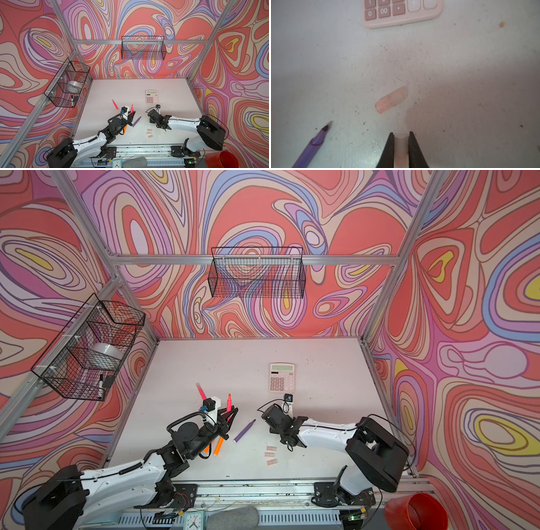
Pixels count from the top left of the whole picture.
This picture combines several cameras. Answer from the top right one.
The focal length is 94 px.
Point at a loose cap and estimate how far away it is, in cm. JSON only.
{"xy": [391, 99], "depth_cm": 12.8}
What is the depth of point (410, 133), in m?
0.089
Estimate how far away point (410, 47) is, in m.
0.136
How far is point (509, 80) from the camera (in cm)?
10.9
